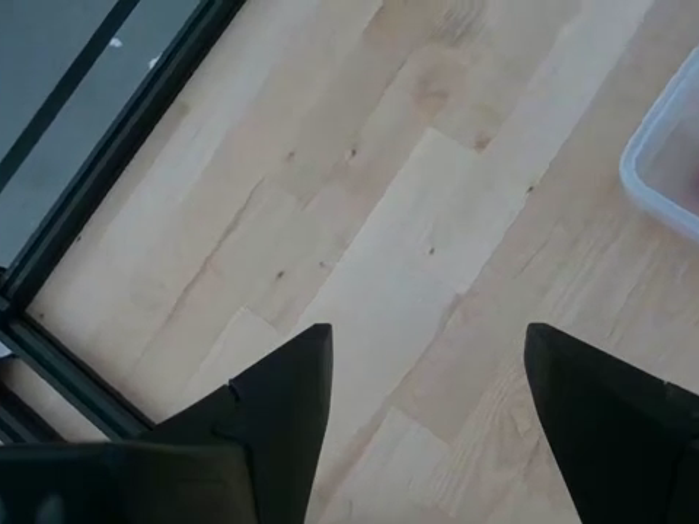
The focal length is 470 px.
In this picture, how far from the camera is the spot at pixel (380, 281) (centimeters)?
=> Approx. 34.8 centimetres.
Ranking the spot at pixel (414, 489) and the spot at pixel (146, 178) by distance from the camera, which comes out farther?
=> The spot at pixel (146, 178).
How far away from the viewer does the spot at pixel (88, 345) sit (centimeters)?
=> Approx. 39.7 centimetres.
Estimate how far the spot at pixel (88, 345) lies from the spot at pixel (35, 325) in the physical scene. I need it in centimeters.
=> Approx. 4.8 centimetres.
i need the depth for the spot at pixel (35, 325)
I need it in centimeters.
=> Approx. 40.4 centimetres.
Could you work out the distance between the spot at pixel (26, 377) and the spot at pixel (409, 40) (centimeters)?
=> Approx. 41.1 centimetres.
How much distance separates the camera from the spot at pixel (409, 40) (centimeters)?
=> Approx. 37.8 centimetres.
